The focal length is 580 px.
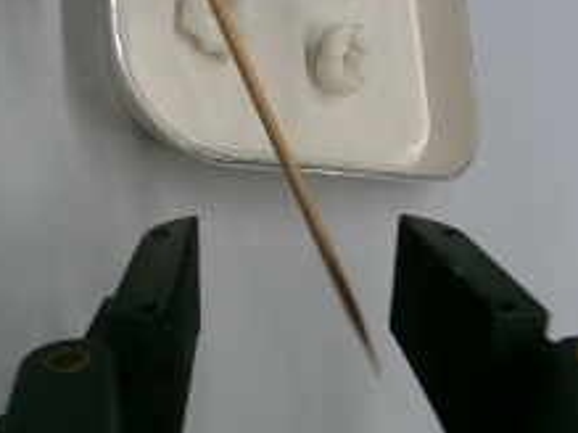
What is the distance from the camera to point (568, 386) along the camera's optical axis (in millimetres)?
63

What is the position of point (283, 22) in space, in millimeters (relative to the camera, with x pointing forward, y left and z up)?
(186, 2, 63)

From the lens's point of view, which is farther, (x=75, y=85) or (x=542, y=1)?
(x=542, y=1)

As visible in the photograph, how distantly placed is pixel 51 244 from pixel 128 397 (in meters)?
0.069

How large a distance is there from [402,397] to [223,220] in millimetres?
95

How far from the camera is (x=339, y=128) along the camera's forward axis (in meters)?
0.196

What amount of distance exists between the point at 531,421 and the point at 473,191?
0.191m

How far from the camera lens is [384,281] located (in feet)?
0.676

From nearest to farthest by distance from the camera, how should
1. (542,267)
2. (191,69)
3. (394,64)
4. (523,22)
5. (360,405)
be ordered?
(191,69), (360,405), (394,64), (542,267), (523,22)

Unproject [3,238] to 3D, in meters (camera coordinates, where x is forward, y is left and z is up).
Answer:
(0.121, 0.063, -0.005)

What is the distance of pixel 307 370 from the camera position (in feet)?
0.576

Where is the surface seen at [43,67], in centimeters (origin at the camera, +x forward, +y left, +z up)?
(13.3, 5.9, 3.6)

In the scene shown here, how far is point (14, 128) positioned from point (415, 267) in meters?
0.093

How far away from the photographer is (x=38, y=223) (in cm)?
12.7

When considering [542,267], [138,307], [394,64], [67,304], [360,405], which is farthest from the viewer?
[542,267]

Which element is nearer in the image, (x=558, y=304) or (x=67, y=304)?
(x=67, y=304)

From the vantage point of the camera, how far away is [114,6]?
0.418 feet

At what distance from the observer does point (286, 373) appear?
0.170 metres

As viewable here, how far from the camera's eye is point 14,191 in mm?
125

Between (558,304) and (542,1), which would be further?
(542,1)

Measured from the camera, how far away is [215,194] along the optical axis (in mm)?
162

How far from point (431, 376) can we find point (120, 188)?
0.089 meters

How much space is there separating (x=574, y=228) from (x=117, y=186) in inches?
10.19
